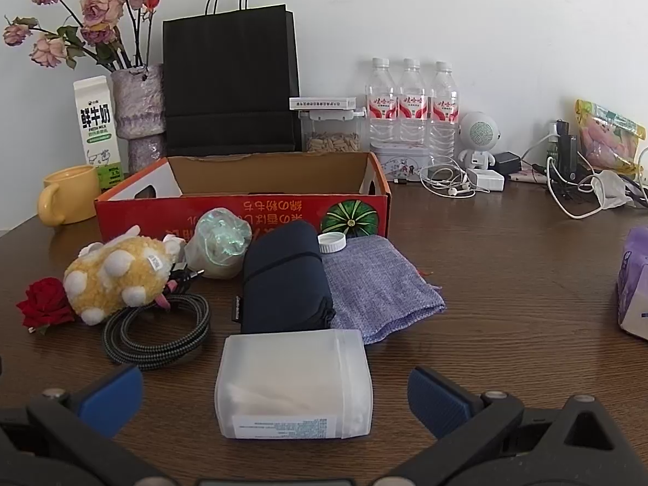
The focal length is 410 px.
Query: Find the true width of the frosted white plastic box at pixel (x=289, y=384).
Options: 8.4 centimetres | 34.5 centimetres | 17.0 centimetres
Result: 8.4 centimetres
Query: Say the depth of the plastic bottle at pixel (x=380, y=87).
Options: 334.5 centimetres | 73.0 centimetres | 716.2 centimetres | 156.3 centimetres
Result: 73.0 centimetres
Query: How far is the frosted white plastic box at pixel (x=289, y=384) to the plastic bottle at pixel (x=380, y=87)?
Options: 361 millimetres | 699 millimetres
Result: 699 millimetres
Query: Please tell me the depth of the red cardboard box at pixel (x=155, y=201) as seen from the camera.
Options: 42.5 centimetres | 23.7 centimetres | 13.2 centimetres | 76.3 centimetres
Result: 42.5 centimetres
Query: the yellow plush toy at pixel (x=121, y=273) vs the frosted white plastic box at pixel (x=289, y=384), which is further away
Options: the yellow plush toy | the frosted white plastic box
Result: the yellow plush toy
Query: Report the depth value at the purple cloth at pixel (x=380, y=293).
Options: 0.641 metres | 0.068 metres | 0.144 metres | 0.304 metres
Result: 0.304 metres
